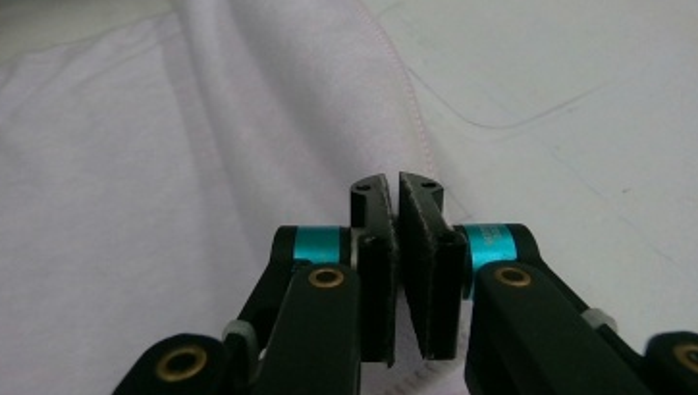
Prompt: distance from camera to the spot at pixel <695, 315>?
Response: 16.3 centimeters

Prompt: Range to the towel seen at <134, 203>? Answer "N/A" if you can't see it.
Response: 22.9 centimeters

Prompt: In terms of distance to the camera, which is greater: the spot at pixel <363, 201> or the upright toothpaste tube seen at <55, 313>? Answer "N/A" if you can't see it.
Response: N/A

